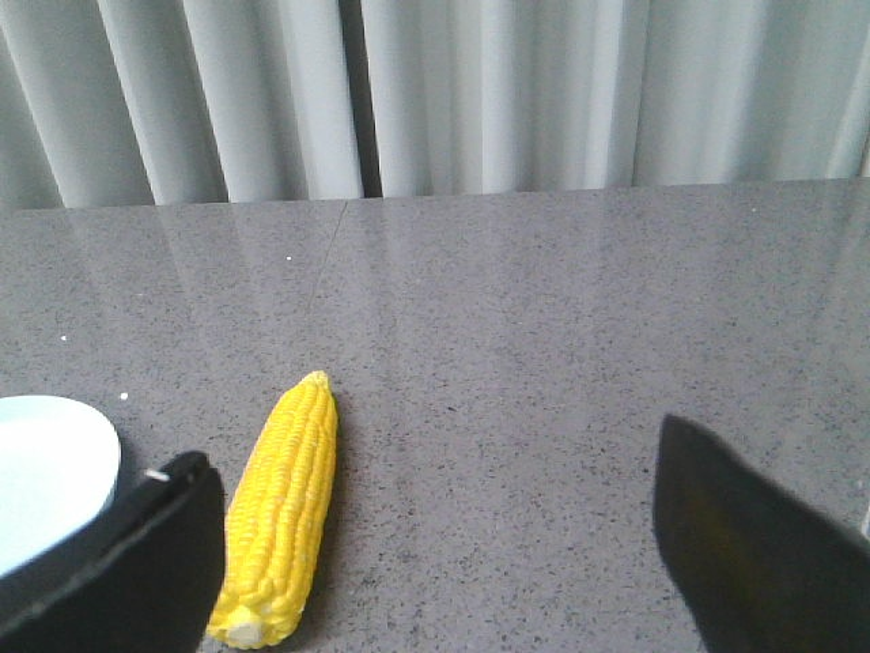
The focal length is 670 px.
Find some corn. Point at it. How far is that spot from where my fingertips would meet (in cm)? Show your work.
Where the fingertips would meet: at (447, 494), depth ~ 11.7 cm
Corn: at (283, 508), depth ~ 31.9 cm
Ahead = object depth - fingertip depth = 31.9 - 11.7 = 20.2 cm
Right of the fingertips ~ -7.3 cm
Down from the fingertips ~ 6.2 cm
Straight-line distance = sqrt(ahead**2 + right**2 + down**2) = sqrt(20.2**2 + (-7.3)**2 + 6.2**2) = 22.4 cm
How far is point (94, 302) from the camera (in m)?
0.590
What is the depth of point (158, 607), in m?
0.092
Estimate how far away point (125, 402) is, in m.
0.470
